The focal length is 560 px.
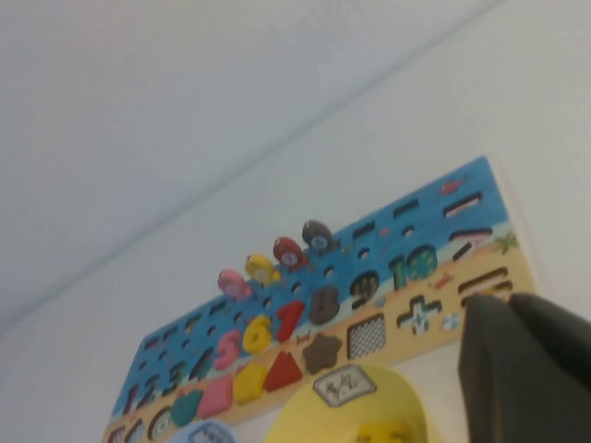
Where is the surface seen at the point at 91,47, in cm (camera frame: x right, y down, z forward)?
(-23.4, -21.6, 67.2)

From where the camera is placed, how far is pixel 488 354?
9.4 cm

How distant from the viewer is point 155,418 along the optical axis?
1.633 ft

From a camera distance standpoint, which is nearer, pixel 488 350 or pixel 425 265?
pixel 488 350

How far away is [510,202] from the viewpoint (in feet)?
1.30

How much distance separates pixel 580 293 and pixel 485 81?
0.928ft

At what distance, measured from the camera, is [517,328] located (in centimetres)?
9.6

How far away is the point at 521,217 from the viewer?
379mm

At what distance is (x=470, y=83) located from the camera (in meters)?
0.55

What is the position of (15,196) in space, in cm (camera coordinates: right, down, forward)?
(-39.3, -4.6, 81.0)

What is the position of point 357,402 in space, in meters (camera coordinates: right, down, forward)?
(0.042, 0.106, 0.339)

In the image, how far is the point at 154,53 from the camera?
2.216 ft

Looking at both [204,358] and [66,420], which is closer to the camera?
[204,358]

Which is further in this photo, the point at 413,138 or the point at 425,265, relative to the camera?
the point at 413,138

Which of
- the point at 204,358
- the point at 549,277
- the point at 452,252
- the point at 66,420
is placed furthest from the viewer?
the point at 66,420

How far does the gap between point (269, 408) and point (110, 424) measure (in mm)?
207

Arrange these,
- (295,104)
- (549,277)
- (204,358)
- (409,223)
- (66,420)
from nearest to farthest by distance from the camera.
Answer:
(549,277) → (409,223) → (204,358) → (66,420) → (295,104)

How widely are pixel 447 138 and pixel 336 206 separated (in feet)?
0.40

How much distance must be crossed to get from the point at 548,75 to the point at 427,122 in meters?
0.12

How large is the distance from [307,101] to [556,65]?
0.31 meters

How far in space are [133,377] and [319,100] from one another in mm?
395

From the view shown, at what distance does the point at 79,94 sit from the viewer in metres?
0.71

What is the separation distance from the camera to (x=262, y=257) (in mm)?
512
